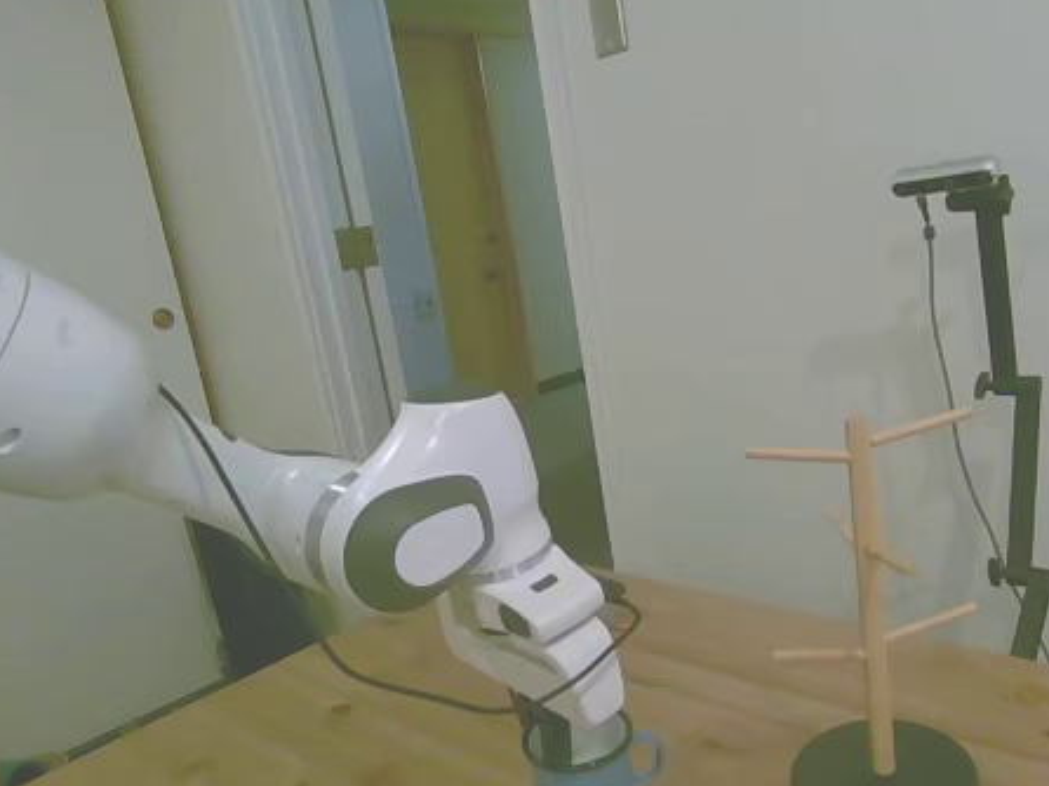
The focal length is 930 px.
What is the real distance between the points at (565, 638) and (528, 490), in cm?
11.0
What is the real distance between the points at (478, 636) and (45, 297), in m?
0.419
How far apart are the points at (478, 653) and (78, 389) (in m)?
0.408
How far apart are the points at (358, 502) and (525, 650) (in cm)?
19.3
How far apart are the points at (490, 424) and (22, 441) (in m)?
0.283
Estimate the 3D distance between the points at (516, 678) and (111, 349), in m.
0.398
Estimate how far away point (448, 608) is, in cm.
78.2
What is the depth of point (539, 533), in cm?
69.5
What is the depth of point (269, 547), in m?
0.646
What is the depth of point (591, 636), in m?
0.674
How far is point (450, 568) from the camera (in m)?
0.616
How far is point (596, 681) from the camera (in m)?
0.672
